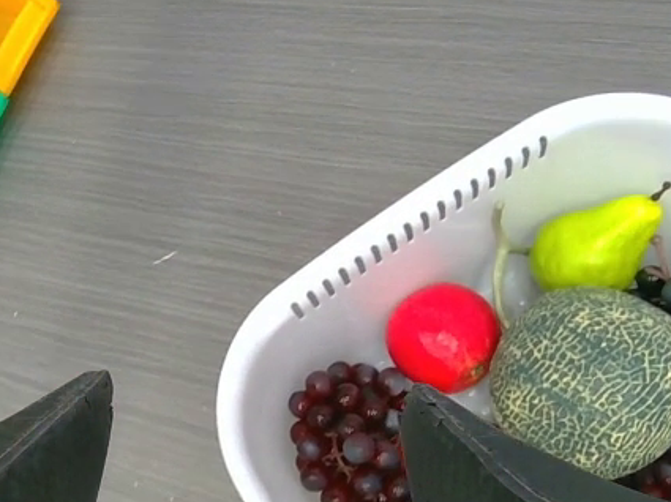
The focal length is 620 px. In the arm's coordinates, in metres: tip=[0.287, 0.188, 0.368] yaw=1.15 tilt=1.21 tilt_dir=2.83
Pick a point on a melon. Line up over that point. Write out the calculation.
Melon: pixel (594, 371)
Where the gripper would land: (370, 475)
Offset right in the picture ≈ 0.131 m
Offset up in the picture ≈ 0.051 m
Picture right, in the arm's axes = (cos(yaw), sin(yaw)) = (cos(1.15), sin(1.15)) = (0.408, 0.913)
Picture up, in the arm's axes = (-sin(yaw), cos(yaw)) = (-0.913, 0.408)
Move = offset right × picture right + offset up × picture up = 0.131 × (0.408, 0.913) + 0.051 × (-0.913, 0.408) = (0.007, 0.140) m
Goal = tip + move = (0.287, 0.188) + (0.007, 0.140) = (0.294, 0.328) m
Distance to move = √(0.007² + 0.140²) = 0.140 m
Lined up already (within 0.02 m)? 0.140 ≥ 0.02, so no
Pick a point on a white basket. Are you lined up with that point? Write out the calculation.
White basket: pixel (589, 150)
Where the gripper would land: (370, 475)
Offset right in the picture ≈ 0.147 m
Offset up in the picture ≈ 0.188 m
Picture right, in the arm's axes = (cos(yaw), sin(yaw)) = (cos(1.15), sin(1.15)) = (0.408, 0.913)
Picture up, in the arm's axes = (-sin(yaw), cos(yaw)) = (-0.913, 0.408)
Move = offset right × picture right + offset up × picture up = 0.147 × (0.408, 0.913) + 0.188 × (-0.913, 0.408) = (-0.112, 0.211) m
Goal = tip + move = (0.287, 0.188) + (-0.112, 0.211) = (0.175, 0.399) m
Distance to move = √((-0.112)² + 0.211²) = 0.239 m
Lined up (within 0.02 m)? 0.239 ≥ 0.02, so no
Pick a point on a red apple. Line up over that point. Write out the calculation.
Red apple: pixel (442, 335)
Where the gripper would land: (370, 475)
Offset right in the picture ≈ 0.052 m
Offset up in the picture ≈ 0.091 m
Picture right, in the arm's axes = (cos(yaw), sin(yaw)) = (cos(1.15), sin(1.15)) = (0.408, 0.913)
Picture up, in the arm's axes = (-sin(yaw), cos(yaw)) = (-0.913, 0.408)
Move = offset right × picture right + offset up × picture up = 0.052 × (0.408, 0.913) + 0.091 × (-0.913, 0.408) = (-0.062, 0.085) m
Goal = tip + move = (0.287, 0.188) + (-0.062, 0.085) = (0.225, 0.273) m
Distance to move = √((-0.062)² + 0.085²) = 0.105 m
Lined up already (within 0.02 m)? 0.105 ≥ 0.02, so no
